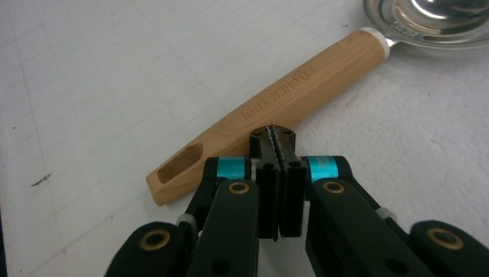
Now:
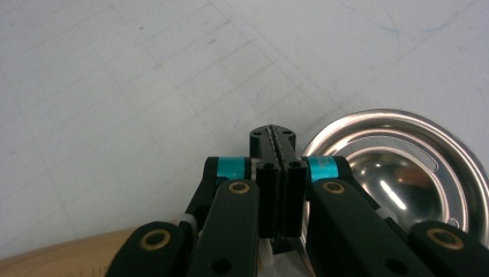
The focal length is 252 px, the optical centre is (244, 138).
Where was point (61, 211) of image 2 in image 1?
[202, 85]
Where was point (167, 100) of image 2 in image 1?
[271, 15]
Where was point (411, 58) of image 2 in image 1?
out of view
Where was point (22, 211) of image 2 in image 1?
[173, 87]
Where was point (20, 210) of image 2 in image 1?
[171, 87]
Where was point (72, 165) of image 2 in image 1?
[204, 59]
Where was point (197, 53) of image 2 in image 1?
out of view
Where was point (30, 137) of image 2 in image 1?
[170, 48]
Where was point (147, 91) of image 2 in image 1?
[254, 12]
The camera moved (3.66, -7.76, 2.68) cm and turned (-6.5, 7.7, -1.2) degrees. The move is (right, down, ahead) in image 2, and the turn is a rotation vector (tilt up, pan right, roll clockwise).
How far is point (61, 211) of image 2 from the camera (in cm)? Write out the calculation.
In image 1: (202, 85)
Lens distortion: small
Without the rotation = (202, 85) rotated by (6.5, -7.7, 1.2) degrees = (166, 51)
Parallax in y = 51 − 211 = -160 px
Pixels from centre = 51 − 138 = -87 px
Depth = (focal length × move down − pixels from centre × move ahead) ÷ parallax = (252 × (-7.76) − (-87) × 2.68) ÷ (-160) = (-1955.52 − (-233.16)) ÷ (-160) = -1722.36 ÷ (-160) = 10.8 cm
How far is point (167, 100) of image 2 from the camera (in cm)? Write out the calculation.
In image 1: (271, 15)
Lens distortion: small
Without the rotation = (271, 15) rotated by (6.5, -7.7, 1.2) degrees = (241, -21)
Parallax in y = -21 − 100 = -121 px
Pixels from centre = -21 − 138 = -159 px
Depth = (focal length × move down − pixels from centre × move ahead) ÷ parallax = (252 × (-7.76) − (-159) × 2.68) ÷ (-121) = (-1955.52 − (-426.12)) ÷ (-121) = -1529.4 ÷ (-121) = 12.6 cm
